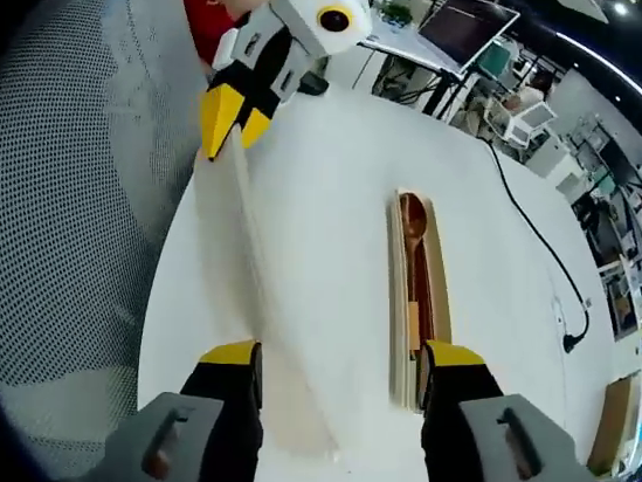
Q: Estimate how far from the lens the spot at [205, 394] is. Use millimetres. Reply in plain English.
A: I'd estimate 66 millimetres.
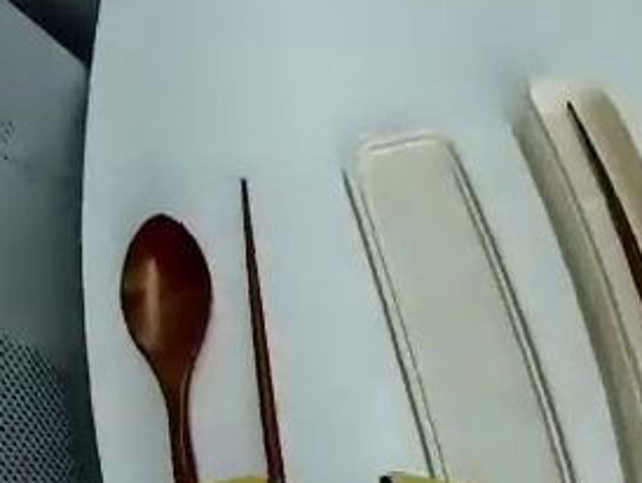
Q: Estimate how far from the lens the spot at [66, 474] is. Use millimetres. Reply in plain English.
A: I'd estimate 184 millimetres.
